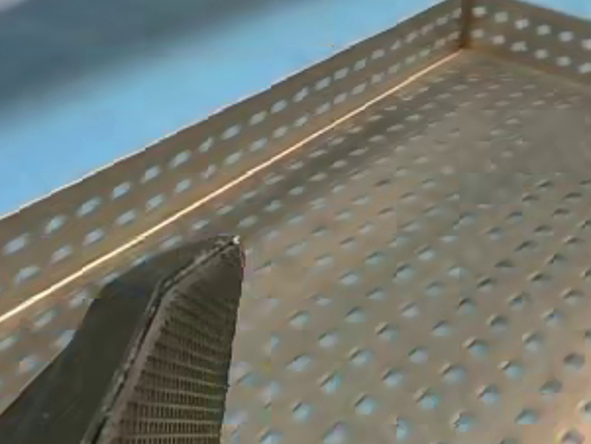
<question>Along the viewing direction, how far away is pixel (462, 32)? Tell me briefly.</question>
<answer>Roughly 46.2 centimetres from the viewpoint.</answer>
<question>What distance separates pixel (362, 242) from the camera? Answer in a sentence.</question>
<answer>The depth is 32.0 centimetres.</answer>
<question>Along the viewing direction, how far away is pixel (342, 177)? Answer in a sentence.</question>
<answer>The depth is 35.7 centimetres.</answer>
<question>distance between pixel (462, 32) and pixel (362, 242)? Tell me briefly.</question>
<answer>20.3 centimetres</answer>
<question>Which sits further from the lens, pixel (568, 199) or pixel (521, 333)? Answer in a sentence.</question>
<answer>I'd go with pixel (568, 199).</answer>
